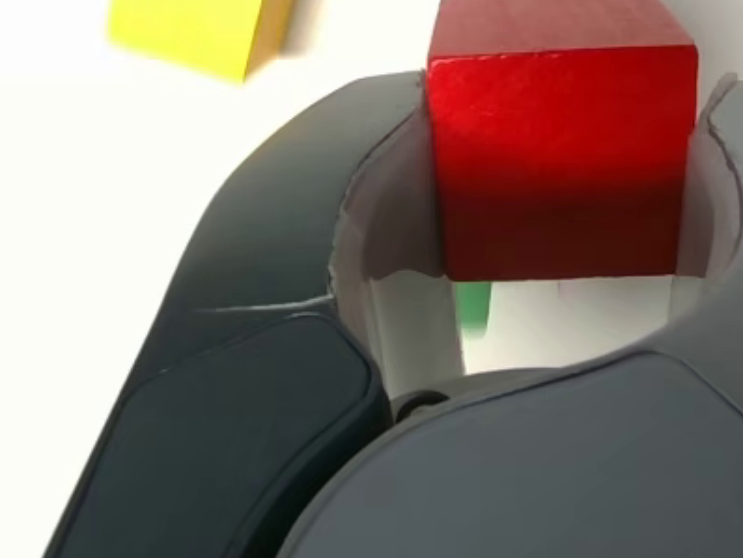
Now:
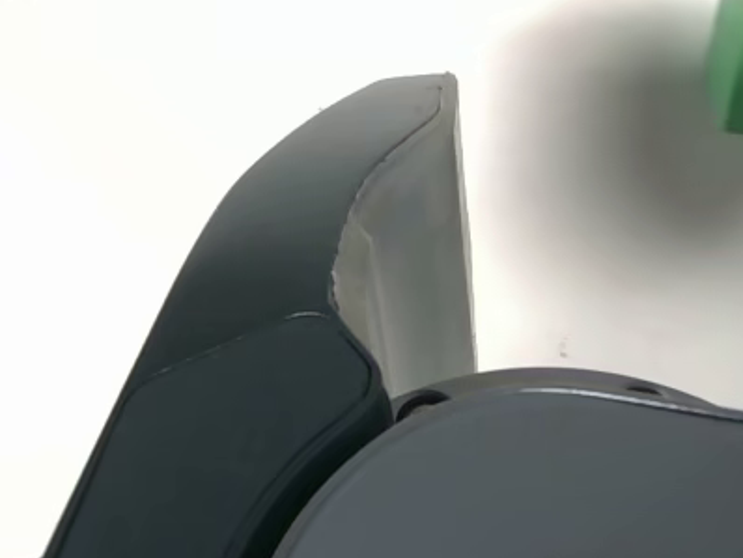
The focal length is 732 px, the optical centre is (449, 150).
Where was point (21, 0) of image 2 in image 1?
out of view
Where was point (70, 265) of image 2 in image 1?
out of view
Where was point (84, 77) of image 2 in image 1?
out of view
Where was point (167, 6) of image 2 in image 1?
out of view
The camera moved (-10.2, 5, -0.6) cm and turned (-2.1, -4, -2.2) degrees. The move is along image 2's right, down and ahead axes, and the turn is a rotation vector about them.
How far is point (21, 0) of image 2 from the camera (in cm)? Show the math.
Match in image 1: out of view, so can't triangulate
Depth by eye ≈ 29.5 cm
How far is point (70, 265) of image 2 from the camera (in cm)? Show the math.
Match in image 1: out of view, so can't triangulate
Depth by eye ≈ 34.1 cm
